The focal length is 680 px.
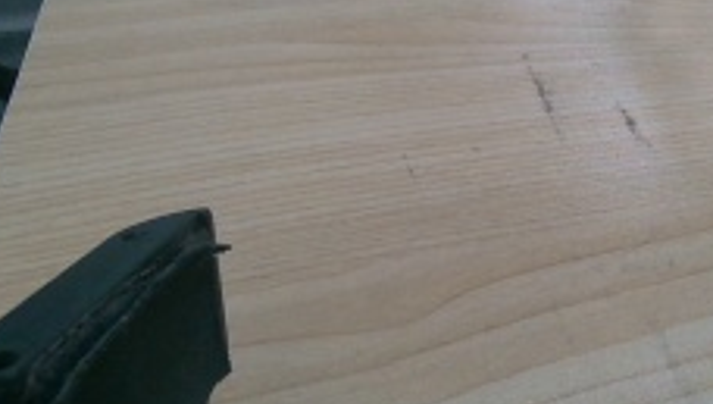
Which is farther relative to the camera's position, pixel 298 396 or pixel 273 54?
pixel 273 54

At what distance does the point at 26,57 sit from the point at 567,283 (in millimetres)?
237

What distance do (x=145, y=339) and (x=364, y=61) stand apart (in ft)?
0.711

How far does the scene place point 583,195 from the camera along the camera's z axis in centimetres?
21.8

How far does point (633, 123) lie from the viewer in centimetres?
23.8

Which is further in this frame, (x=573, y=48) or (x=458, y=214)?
(x=573, y=48)

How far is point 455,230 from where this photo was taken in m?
0.215

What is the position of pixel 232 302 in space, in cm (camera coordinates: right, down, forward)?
(-3.5, 2.9, 20.6)

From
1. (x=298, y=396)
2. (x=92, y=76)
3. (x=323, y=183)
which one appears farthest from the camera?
(x=92, y=76)

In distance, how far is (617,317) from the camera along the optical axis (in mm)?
185

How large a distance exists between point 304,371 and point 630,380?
0.087m

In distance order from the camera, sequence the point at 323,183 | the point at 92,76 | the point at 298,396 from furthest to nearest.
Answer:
the point at 92,76
the point at 323,183
the point at 298,396

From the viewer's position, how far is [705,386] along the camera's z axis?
0.550 feet

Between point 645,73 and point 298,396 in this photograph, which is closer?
point 298,396

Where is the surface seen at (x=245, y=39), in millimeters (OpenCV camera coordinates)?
(-46, -69, 299)

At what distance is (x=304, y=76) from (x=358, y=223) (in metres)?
0.082

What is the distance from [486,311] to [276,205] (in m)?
0.079

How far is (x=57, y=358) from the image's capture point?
67 millimetres

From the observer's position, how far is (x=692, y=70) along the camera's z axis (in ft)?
0.839

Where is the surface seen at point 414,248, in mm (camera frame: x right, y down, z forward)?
(19, 15, 212)

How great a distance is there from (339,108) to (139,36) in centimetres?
10.2

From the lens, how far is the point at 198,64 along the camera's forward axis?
0.946 feet

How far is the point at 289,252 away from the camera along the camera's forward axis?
0.216 m
